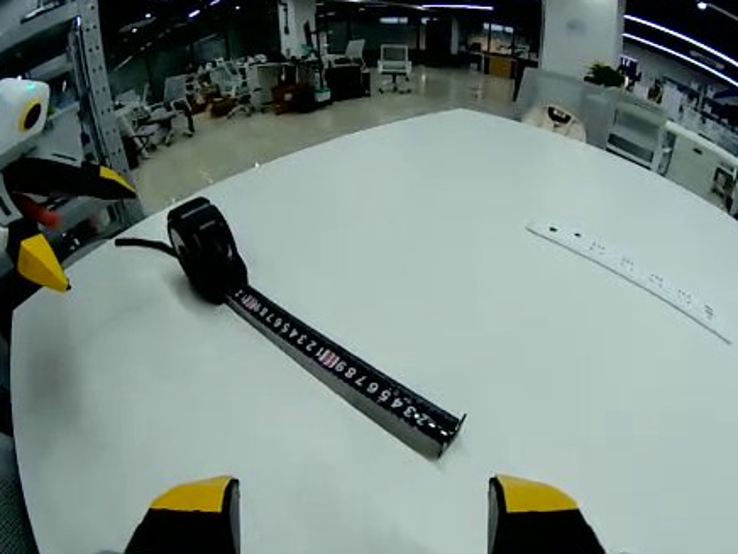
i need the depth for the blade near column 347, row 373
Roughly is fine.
24 centimeters.
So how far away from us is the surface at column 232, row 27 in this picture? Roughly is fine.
454 centimeters.
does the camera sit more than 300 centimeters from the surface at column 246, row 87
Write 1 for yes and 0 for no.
1
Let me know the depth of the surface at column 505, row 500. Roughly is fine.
8 centimeters.
